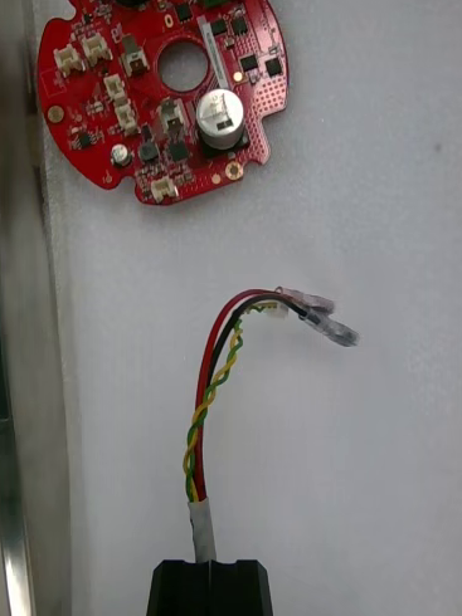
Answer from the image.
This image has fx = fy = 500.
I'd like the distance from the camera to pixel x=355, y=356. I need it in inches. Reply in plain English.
The depth is 7.3 inches.
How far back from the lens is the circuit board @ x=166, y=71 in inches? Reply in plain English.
The depth is 7.4 inches.
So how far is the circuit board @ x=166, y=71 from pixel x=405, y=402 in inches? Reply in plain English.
6.0 inches or so.
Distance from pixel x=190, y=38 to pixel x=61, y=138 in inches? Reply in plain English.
Around 2.4 inches.
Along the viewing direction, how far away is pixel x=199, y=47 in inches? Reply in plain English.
Its depth is about 7.3 inches.
